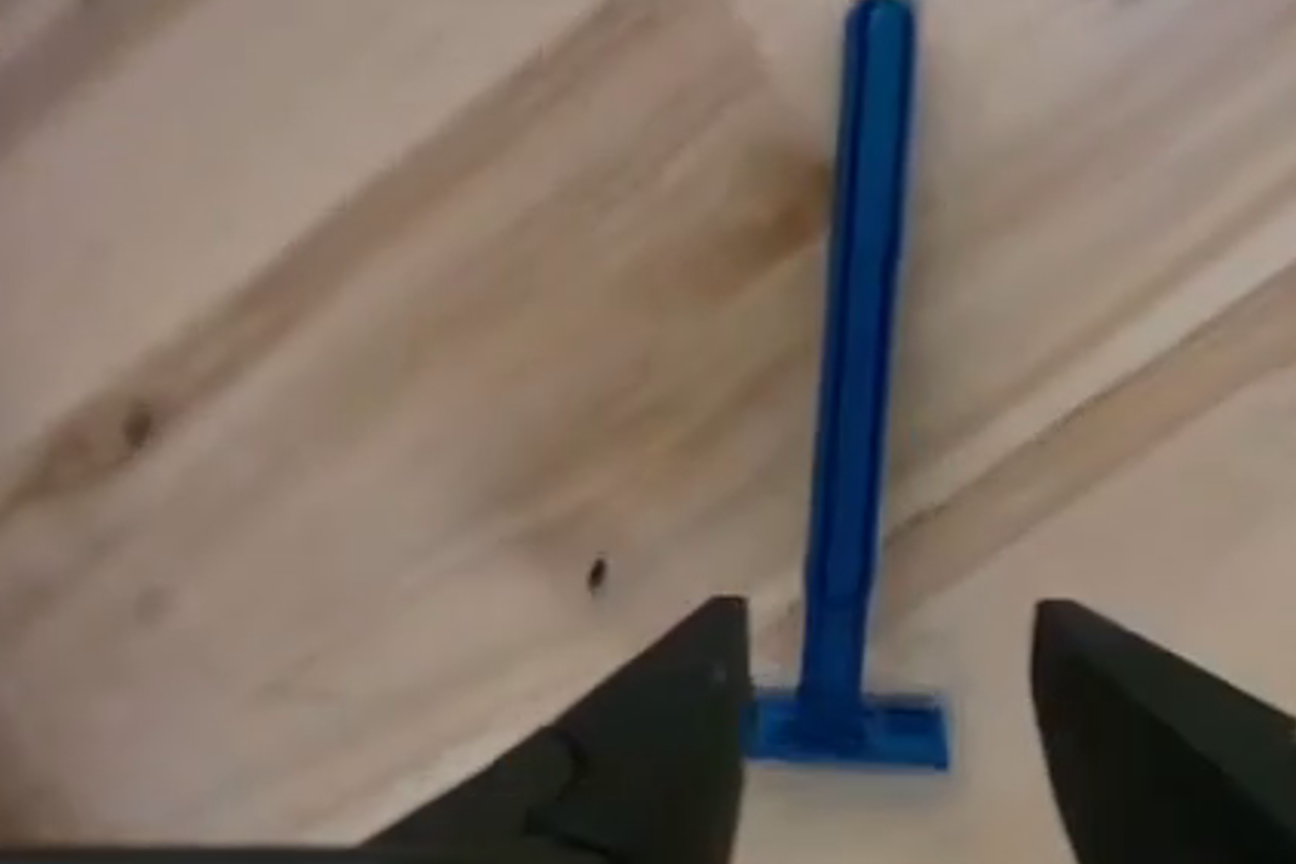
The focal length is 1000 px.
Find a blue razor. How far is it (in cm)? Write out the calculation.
Pixel: (859, 347)
Opposite edges: (845, 22), (845, 764)
Size in the image = 764 - 22 = 742 px
Physical size ≈ 10.9 cm
Depth = focal length · physical size / size in the image = 1000 · 10.9 / 742 = 14.7 cm
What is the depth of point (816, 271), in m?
0.148
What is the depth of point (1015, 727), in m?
0.167
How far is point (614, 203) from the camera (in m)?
0.145
